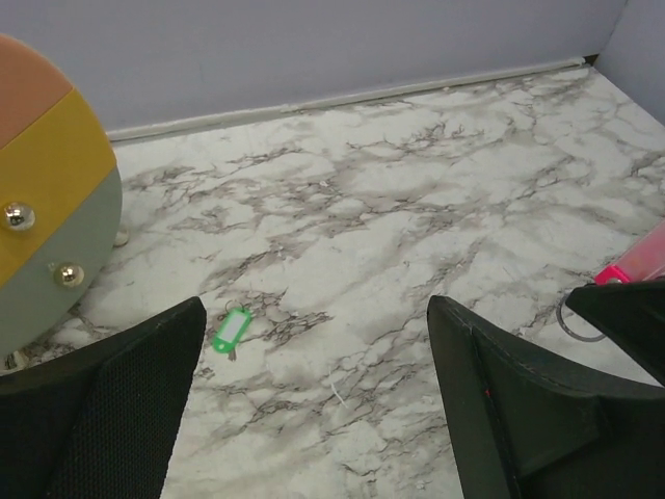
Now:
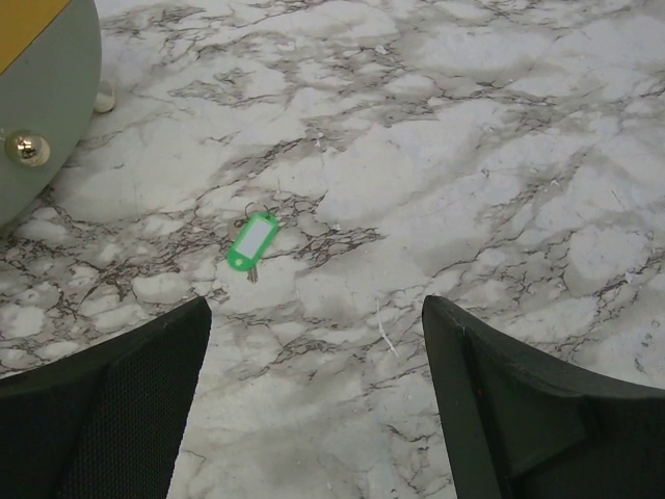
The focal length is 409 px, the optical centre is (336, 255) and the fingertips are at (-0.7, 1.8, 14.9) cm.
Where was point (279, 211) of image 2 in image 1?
[252, 306]
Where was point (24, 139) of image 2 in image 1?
[67, 268]
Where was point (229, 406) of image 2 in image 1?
[215, 461]
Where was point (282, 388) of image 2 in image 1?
[257, 441]
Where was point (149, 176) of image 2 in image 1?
[152, 288]
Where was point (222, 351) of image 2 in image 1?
[209, 417]
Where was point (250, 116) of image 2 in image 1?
[229, 239]
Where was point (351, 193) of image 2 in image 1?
[306, 288]
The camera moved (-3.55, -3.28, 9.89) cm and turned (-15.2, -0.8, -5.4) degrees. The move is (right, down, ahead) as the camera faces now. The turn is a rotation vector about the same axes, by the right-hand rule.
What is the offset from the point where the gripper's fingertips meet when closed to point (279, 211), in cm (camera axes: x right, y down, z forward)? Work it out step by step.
Same point in image 1: (252, 306)
Lens distortion: small
Corrected for the turn = (252, 306) rotated by (15.2, 0.8, 5.4) degrees = (258, 189)
Parallax in y = 189 - 211 = -22 px
Pixels from centre = 189 - 255 = -66 px
Depth = (focal length × move down - pixels from centre × move ahead) / parallax = (409 × (-3.28) - (-66) × 9.89) / (-22) = (-1341.52 - (-652.74)) / (-22) = -688.78 / (-22) = 31.3 cm
Right of the camera = (x - centre x) × depth / focal length = (279 - 336) × 31.3 / 409 = -4.4 cm
Down from the camera = (y - centre y) × depth / focal length = (211 - 255) × 31.3 / 409 = -3.4 cm
Offset = (right, down, depth) - fingertips = (-4.4, -3.4, 31.3) - (-0.7, 1.8, 14.9) = (-3.7, -5.2, 16.4) cm
Between the fingers? no
